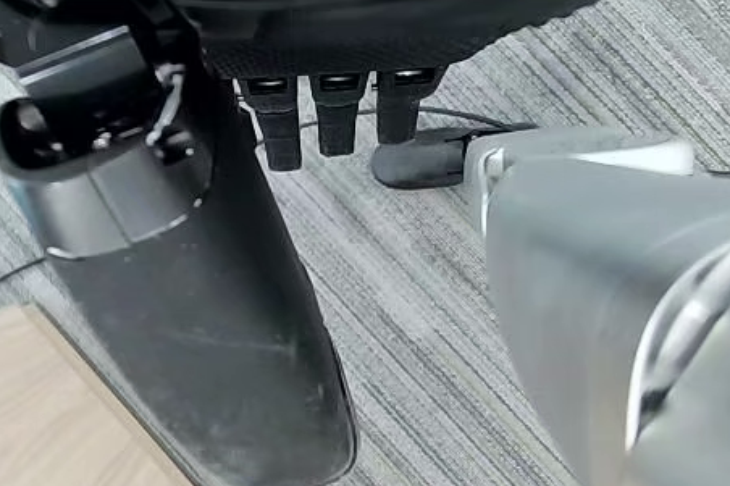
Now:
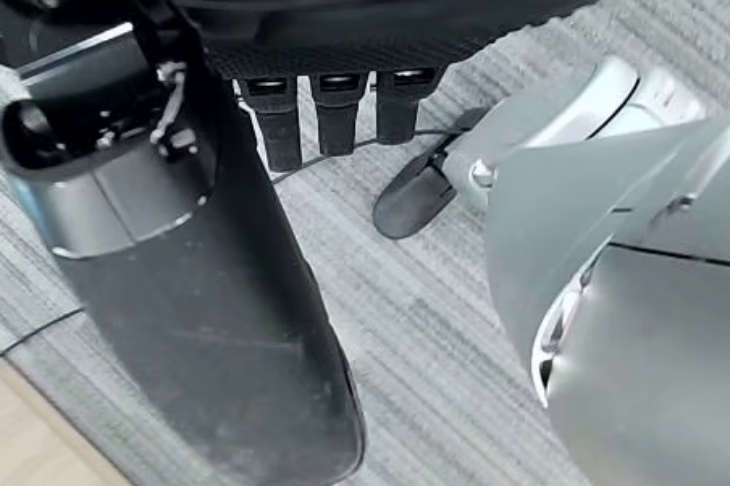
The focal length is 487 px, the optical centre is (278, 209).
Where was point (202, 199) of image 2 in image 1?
moved
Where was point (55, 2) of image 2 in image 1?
on the gripper
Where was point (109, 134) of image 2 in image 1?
on the gripper
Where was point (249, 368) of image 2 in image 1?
moved
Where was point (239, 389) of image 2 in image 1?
moved
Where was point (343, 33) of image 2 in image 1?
on the gripper
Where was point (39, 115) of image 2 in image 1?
on the gripper
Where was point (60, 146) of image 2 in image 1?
on the gripper
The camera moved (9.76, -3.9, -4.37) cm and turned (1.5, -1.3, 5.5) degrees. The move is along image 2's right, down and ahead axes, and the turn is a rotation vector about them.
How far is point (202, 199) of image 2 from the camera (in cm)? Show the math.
In image 1: it moved, so can't triangulate
Depth by eye ~ 6.2 cm
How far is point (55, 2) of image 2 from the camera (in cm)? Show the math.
In image 1: it moves with the camera, so can't triangulate
Depth by eye ~ 5.5 cm
